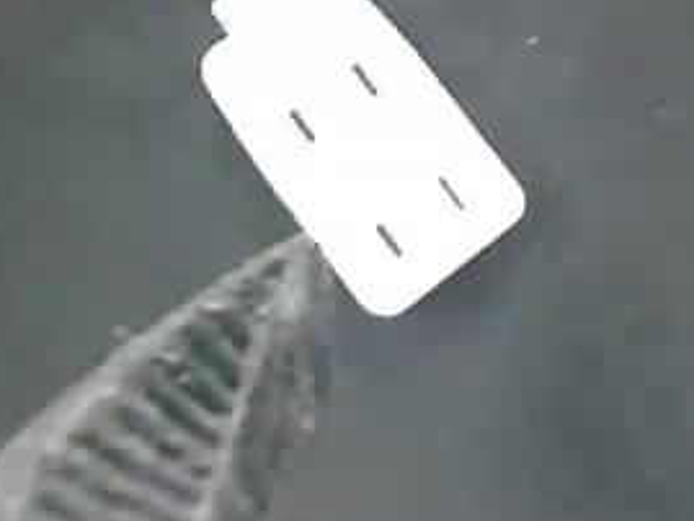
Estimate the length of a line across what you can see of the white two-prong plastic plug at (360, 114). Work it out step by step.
Real span ≈ 3.1 cm
Edge pixels: (272, 183), (425, 64)
Span in the image = sqrt((425 - 272)^2 + (183 - 64)^2) = 194 px
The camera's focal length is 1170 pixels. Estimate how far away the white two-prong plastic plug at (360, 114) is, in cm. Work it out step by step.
Distance = focal length * real span / span in the image = 1170 * 3.1 / 194 = 18.7 cm
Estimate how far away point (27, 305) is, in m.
0.184
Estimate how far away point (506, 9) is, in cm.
19.9
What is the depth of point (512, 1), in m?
0.200
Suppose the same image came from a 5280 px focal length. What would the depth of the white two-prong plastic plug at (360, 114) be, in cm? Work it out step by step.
Distance = focal length * real span / span in the image = 5280 * 3.1 / 194 = 84.4 cm
